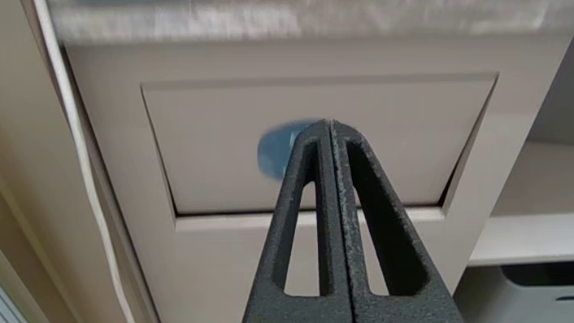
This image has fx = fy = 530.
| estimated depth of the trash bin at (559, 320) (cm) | 89 |
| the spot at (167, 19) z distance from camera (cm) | 34 |
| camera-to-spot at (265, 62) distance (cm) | 42 |
